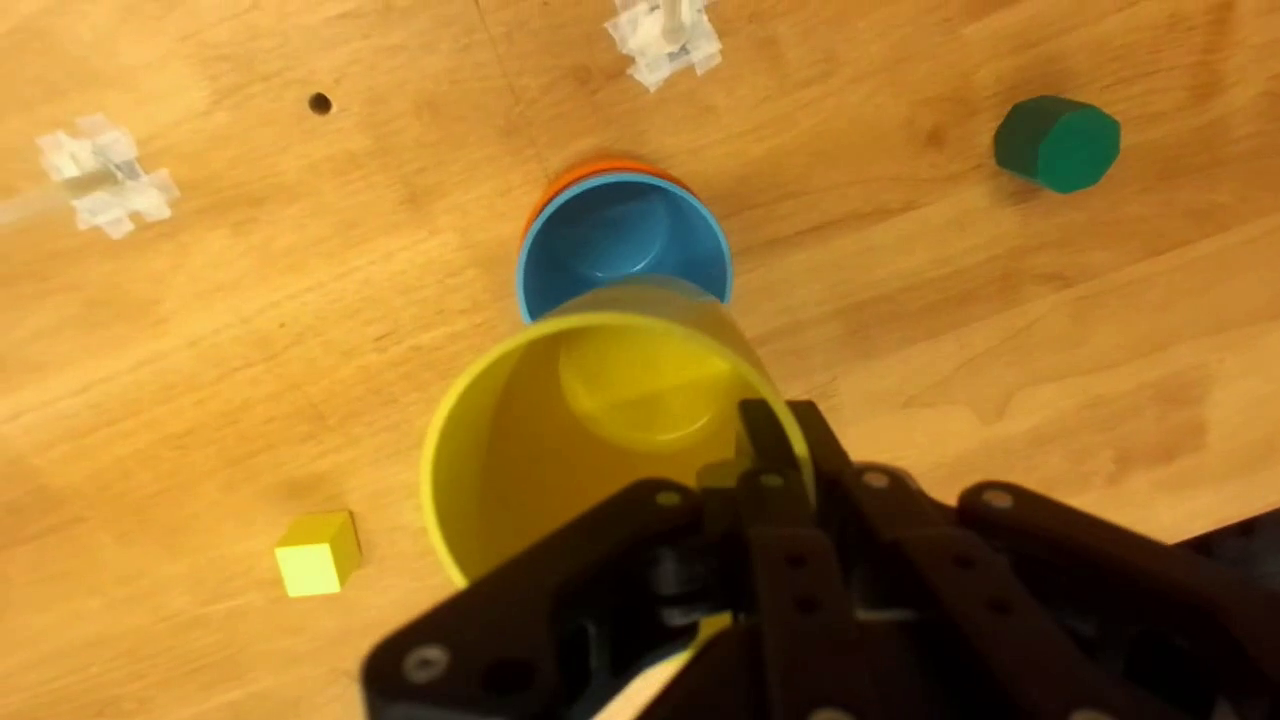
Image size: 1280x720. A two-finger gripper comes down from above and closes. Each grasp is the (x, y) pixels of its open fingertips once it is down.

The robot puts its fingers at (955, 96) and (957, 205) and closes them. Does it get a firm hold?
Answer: No

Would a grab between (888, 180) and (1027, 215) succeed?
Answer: No

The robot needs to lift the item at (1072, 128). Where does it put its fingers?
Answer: [[1011, 199], [1070, 75]]

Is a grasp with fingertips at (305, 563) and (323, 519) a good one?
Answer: No

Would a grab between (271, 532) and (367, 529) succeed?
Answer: Yes

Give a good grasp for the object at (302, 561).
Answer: [[248, 542], [396, 541]]

